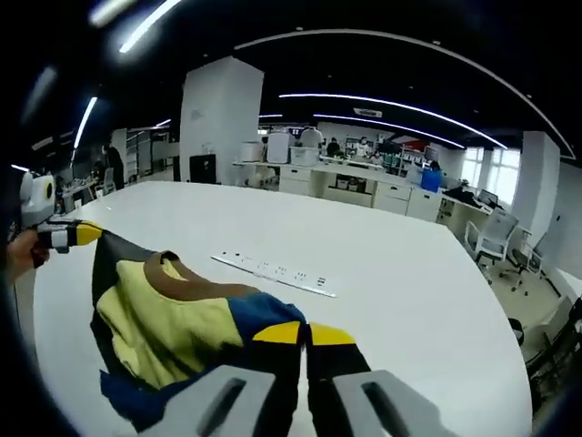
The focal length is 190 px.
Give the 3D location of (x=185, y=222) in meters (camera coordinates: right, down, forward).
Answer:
(-0.392, -0.036, 0.567)

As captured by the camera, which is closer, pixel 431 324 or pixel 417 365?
pixel 417 365

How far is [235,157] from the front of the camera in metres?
2.675

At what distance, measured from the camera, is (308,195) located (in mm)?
2246

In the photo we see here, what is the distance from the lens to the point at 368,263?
43.5 centimetres

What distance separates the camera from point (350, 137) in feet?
17.825

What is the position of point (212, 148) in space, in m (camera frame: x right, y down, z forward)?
(-1.256, -1.202, 2.338)

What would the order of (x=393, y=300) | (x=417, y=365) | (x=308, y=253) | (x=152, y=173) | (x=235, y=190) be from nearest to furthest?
(x=417, y=365) → (x=393, y=300) → (x=308, y=253) → (x=235, y=190) → (x=152, y=173)

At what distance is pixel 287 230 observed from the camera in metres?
0.566

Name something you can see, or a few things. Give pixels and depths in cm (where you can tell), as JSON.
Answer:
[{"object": "white pillar", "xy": [218, 118], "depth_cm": 215.8}, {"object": "table", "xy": [409, 273], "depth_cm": 39.9}, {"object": "garment", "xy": [173, 319]}, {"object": "long white strip", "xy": [273, 271], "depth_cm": 38.4}]

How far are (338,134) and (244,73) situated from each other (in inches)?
157.62

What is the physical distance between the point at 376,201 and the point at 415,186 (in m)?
0.553

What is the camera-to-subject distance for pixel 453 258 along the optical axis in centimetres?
46.8

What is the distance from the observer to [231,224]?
582 millimetres

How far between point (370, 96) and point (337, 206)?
177.13 inches

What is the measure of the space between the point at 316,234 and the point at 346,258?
0.449 ft

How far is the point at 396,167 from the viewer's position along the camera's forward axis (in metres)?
4.656

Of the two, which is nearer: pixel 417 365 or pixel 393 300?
pixel 417 365
